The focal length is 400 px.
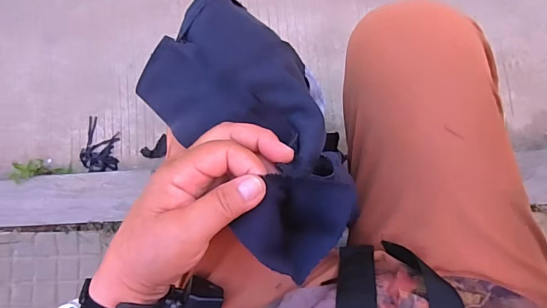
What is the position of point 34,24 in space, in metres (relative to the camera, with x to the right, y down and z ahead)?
(-0.615, -0.333, 1.013)

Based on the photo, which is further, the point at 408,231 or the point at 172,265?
the point at 408,231

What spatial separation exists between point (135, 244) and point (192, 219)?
1.87 inches

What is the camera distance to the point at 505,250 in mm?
344

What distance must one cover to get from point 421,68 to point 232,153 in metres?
0.185

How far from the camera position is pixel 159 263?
260mm

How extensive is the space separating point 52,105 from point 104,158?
0.200m

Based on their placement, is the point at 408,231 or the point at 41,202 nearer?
the point at 408,231

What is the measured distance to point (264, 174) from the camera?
276mm

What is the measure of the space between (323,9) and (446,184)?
69.5 centimetres

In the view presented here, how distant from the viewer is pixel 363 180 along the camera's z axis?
407 millimetres

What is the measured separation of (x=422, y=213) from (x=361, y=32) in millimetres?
175

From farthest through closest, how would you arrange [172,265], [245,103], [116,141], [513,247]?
[116,141] > [513,247] > [245,103] > [172,265]

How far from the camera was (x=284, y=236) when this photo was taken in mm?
289

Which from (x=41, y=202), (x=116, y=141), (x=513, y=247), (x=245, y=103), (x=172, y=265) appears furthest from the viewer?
(x=116, y=141)

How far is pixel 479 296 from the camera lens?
1.081 feet

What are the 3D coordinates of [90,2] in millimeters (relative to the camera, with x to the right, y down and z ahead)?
(-467, -385, 1006)

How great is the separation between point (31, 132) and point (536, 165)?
3.630ft

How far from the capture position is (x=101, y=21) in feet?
3.257

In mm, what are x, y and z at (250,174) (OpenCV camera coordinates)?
(-16, 14, 274)

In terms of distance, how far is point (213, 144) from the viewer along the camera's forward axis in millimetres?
273

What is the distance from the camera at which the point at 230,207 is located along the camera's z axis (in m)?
0.263

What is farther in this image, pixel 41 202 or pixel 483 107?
pixel 41 202
